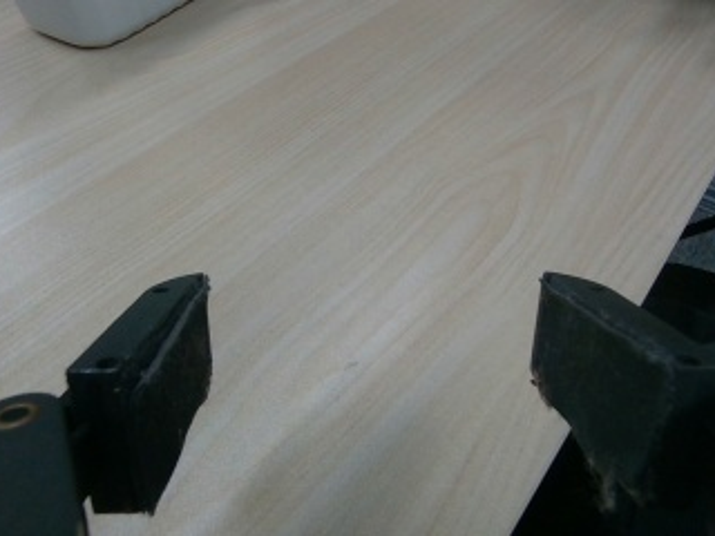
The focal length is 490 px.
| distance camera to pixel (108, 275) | 17 cm. |
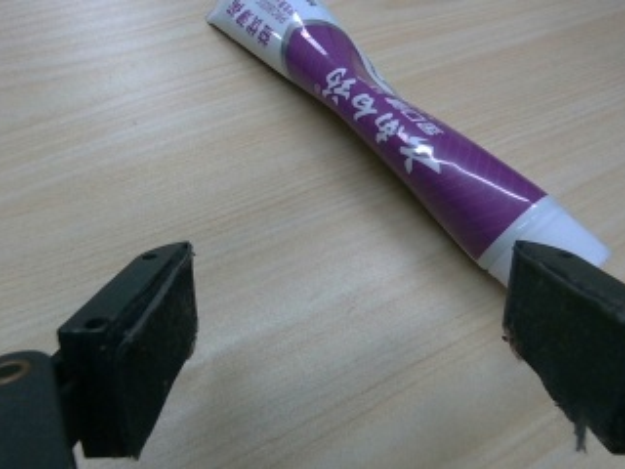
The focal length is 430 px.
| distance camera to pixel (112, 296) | 7 cm. |
